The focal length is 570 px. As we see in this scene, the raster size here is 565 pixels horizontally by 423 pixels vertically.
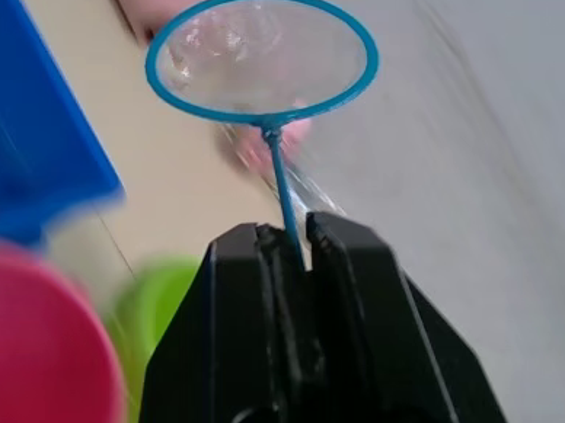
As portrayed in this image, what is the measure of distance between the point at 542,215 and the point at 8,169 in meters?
0.584

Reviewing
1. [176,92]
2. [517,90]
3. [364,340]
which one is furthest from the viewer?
[517,90]

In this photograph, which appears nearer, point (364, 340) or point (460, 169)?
point (364, 340)

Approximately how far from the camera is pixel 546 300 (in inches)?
28.29

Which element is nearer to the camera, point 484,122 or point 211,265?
point 211,265

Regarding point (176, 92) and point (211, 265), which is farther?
point (176, 92)

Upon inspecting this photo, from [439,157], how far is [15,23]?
53.1 cm

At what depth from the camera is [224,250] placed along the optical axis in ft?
0.249

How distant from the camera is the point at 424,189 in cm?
72.8

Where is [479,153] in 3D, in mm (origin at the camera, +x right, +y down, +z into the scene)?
(227, -67, 687)

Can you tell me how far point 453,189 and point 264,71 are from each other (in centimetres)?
57.7

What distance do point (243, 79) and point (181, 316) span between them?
127 mm

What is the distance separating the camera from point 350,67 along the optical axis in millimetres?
186

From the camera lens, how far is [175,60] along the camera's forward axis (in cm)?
18.8

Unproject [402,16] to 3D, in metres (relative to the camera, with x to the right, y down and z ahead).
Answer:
(0.136, -0.223, 0.678)

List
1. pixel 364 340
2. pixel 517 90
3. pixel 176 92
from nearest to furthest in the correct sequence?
1. pixel 364 340
2. pixel 176 92
3. pixel 517 90

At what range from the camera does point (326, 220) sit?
8.3 centimetres

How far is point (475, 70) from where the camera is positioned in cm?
66.8

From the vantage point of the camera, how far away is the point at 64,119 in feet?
0.982

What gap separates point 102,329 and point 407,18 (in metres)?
0.563

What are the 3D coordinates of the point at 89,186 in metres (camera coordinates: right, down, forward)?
(-0.101, -0.013, 0.291)

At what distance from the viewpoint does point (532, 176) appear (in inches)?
26.56

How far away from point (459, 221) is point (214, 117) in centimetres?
59.9
